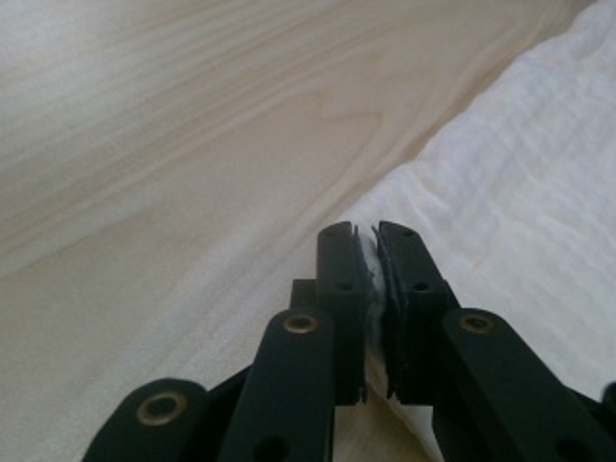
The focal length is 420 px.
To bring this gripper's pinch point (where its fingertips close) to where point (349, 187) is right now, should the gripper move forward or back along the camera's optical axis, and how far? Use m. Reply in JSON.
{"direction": "forward", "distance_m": 0.024}

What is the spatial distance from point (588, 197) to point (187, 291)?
14.5 centimetres

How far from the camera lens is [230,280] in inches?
4.51

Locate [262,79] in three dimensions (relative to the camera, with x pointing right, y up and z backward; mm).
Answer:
(-17, 56, -155)

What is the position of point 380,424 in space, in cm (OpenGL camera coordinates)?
(1.6, -4.3, -9.2)

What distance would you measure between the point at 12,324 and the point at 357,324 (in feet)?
0.268

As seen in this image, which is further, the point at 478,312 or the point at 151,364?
the point at 151,364

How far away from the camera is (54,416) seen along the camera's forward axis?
92mm

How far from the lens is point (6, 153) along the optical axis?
0.400ft

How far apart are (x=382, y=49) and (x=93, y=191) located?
128 mm

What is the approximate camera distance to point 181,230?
4.70 inches

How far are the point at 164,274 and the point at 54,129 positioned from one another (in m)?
0.059

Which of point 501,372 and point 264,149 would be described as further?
point 264,149

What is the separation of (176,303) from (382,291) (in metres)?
0.054

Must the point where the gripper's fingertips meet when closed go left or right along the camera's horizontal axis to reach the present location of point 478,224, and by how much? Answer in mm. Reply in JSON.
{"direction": "right", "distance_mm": 37}

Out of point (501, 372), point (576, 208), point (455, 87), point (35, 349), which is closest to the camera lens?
point (501, 372)

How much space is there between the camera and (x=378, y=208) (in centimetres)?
11.6

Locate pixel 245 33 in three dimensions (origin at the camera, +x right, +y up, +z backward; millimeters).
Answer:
(-25, 78, -167)

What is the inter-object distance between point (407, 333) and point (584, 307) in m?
0.069

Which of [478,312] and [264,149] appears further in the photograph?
[264,149]

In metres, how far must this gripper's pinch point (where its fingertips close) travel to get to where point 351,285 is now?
0.034

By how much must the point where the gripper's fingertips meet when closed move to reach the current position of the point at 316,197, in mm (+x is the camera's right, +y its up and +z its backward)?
(-12, 18, -20)

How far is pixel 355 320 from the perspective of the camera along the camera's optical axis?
77mm

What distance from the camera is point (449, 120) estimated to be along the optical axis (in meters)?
0.163

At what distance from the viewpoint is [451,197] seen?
12.6cm

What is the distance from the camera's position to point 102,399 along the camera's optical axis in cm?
9.5

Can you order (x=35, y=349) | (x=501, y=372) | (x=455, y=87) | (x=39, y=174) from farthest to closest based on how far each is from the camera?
(x=455, y=87)
(x=39, y=174)
(x=35, y=349)
(x=501, y=372)
